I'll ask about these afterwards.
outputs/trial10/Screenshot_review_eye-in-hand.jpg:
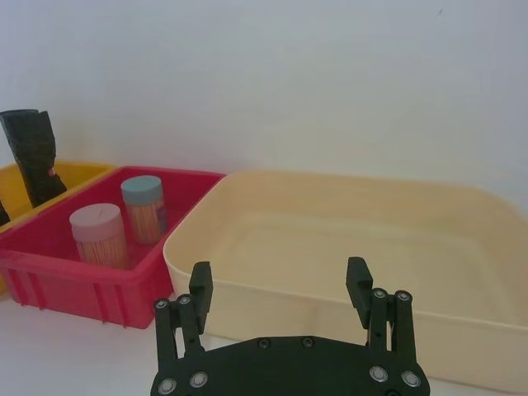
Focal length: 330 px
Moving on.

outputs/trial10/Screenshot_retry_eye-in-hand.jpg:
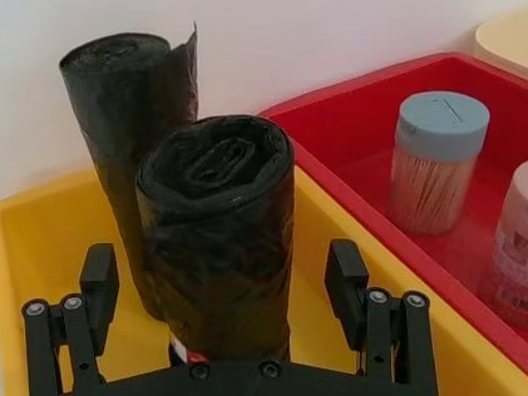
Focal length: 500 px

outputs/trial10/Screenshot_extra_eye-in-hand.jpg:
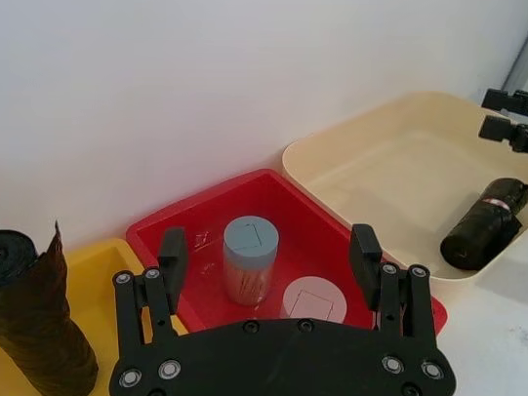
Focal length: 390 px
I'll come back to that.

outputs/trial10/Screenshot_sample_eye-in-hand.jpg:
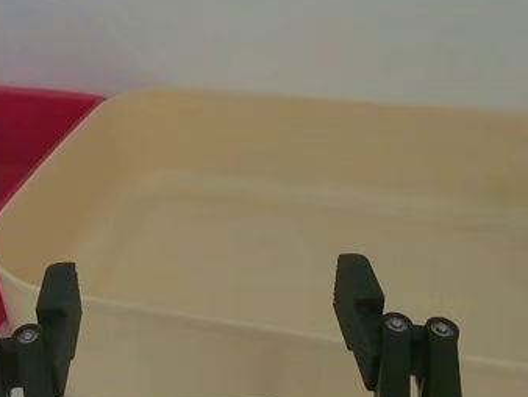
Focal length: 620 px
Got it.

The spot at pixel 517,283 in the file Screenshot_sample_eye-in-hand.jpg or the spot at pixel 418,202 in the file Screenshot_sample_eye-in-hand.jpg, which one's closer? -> The spot at pixel 517,283 in the file Screenshot_sample_eye-in-hand.jpg.
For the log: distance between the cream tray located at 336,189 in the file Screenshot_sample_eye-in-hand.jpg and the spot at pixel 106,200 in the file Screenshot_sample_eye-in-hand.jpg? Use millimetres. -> 155 millimeters.
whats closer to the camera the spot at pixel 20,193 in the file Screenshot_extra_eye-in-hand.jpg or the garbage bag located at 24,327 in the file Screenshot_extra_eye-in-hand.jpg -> The garbage bag located at 24,327 in the file Screenshot_extra_eye-in-hand.jpg.
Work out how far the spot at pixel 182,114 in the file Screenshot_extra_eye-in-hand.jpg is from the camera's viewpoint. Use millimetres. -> 344 millimeters.
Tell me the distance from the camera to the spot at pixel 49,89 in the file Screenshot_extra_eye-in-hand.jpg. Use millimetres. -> 263 millimeters.
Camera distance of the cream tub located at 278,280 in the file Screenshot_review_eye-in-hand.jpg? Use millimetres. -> 347 millimeters.
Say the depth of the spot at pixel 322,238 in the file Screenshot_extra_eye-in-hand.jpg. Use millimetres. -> 389 millimeters.
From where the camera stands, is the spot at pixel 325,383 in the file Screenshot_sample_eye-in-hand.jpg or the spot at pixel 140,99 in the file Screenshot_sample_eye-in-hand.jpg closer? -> The spot at pixel 325,383 in the file Screenshot_sample_eye-in-hand.jpg.
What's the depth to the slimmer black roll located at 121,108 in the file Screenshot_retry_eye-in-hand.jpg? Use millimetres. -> 203 millimeters.
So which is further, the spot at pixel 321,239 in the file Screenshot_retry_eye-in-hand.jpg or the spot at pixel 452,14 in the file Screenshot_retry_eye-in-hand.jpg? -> The spot at pixel 452,14 in the file Screenshot_retry_eye-in-hand.jpg.
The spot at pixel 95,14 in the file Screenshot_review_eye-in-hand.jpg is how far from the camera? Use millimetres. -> 431 millimeters.
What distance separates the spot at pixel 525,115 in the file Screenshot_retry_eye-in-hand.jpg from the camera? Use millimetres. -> 347 millimeters.
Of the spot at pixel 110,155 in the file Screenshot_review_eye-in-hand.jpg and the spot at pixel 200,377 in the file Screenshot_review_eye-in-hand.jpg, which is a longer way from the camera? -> The spot at pixel 110,155 in the file Screenshot_review_eye-in-hand.jpg.
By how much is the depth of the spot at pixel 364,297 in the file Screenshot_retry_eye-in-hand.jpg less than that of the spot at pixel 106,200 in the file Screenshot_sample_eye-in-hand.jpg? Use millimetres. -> 253 millimeters.
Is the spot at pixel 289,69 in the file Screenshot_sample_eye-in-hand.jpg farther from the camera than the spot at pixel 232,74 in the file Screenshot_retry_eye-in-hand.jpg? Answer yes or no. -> Yes.
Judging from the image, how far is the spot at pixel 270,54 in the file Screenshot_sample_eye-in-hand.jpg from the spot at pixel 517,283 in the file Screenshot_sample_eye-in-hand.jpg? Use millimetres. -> 203 millimeters.
